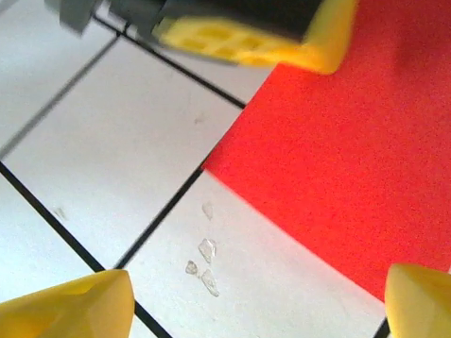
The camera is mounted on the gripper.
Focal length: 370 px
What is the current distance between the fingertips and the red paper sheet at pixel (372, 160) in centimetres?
9.0
